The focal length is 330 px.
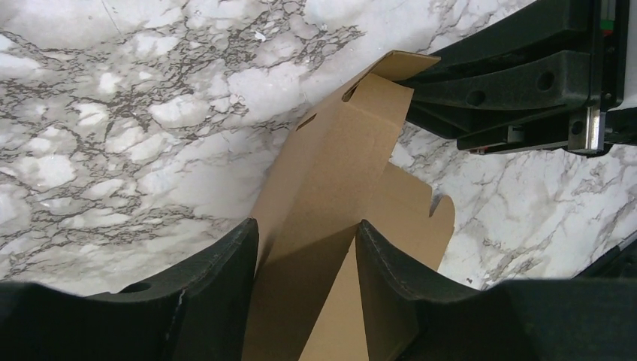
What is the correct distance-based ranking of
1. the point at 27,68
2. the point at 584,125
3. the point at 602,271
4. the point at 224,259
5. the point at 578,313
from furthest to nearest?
the point at 602,271, the point at 27,68, the point at 584,125, the point at 224,259, the point at 578,313

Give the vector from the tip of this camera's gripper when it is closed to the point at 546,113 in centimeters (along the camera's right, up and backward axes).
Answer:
(11.4, 5.2, -0.3)

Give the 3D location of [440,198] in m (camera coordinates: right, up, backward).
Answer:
(0.122, -0.014, -0.333)

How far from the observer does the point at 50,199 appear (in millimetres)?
216

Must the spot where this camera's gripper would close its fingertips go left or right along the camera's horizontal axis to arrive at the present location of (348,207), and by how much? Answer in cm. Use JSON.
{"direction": "right", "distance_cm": 1.9}

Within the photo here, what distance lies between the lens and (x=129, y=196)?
0.233 meters

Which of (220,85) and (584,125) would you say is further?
(220,85)

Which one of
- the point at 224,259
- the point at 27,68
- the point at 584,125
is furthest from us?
the point at 27,68

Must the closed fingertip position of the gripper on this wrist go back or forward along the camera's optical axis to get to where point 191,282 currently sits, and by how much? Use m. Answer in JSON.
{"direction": "back", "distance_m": 0.072}

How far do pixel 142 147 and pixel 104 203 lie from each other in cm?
4.7

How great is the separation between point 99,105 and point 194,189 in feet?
0.275

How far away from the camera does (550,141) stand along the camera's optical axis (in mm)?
169

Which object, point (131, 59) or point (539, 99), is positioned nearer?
point (539, 99)

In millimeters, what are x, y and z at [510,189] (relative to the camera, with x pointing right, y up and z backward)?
(215, -6, -368)

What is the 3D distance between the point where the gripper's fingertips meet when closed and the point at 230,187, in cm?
12.7

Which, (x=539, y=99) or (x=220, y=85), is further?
(x=220, y=85)

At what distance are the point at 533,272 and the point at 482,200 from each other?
13.5 centimetres

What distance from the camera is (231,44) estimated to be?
0.802 feet

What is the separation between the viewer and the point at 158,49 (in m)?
0.227

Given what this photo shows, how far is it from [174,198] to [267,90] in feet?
0.358

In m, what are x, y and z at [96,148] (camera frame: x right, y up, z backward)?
(-0.155, 0.025, -0.222)

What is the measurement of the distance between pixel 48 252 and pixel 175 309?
22.5 cm

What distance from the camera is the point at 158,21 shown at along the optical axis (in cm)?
22.5

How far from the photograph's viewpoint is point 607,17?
0.133 m

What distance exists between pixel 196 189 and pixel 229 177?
0.026 meters

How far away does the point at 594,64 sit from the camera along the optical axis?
133 millimetres

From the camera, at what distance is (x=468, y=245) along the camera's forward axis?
356mm
